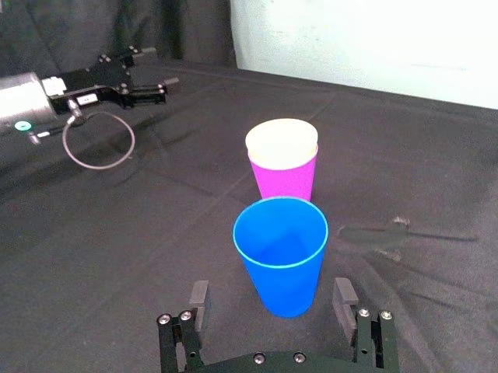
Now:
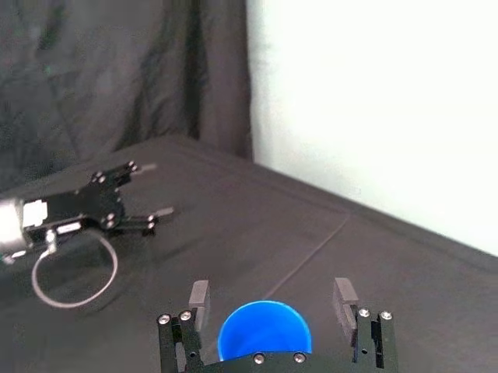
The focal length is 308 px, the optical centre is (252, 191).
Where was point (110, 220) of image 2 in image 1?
[124, 87]
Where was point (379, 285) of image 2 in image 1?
[365, 134]
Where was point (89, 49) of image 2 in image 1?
out of view
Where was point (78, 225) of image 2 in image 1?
[95, 97]
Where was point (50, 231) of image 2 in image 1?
[71, 101]
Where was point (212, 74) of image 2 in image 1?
out of view
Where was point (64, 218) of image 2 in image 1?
[82, 88]
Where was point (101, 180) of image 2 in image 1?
[108, 60]
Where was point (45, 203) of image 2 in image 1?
[61, 79]
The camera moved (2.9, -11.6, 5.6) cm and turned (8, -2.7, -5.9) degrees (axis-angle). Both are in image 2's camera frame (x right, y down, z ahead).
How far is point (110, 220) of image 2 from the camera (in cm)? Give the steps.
Same point in image 1: (124, 87)
Lens distortion: small
With the camera's turn undone = (124, 87) rotated by (-8, 2.7, 5.9) degrees = (154, 123)
Shift in y = 123 - 220 = -97 px
Pixels from centre = 123 - 191 = -68 px
Depth = (focal length * move down - pixels from centre * move ahead) / shift = (308 * (-11.6) - (-68) * 5.6) / (-97) = (-3572.8 - (-380.8)) / (-97) = -3192 / (-97) = 32.9 cm
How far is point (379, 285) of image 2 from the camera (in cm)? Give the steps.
Same point in image 1: (365, 134)
Lens distortion: small
With the camera's turn undone = (365, 134) rotated by (-8, 2.7, 5.9) degrees = (383, 190)
Shift in y = 190 - 285 = -95 px
Pixels from centre = 190 - 191 = -1 px
Depth = (focal length * move down - pixels from centre * move ahead) / shift = (308 * (-11.6) - (-1) * 5.6) / (-95) = (-3572.8 - (-5.6)) / (-95) = -3567.2 / (-95) = 37.5 cm
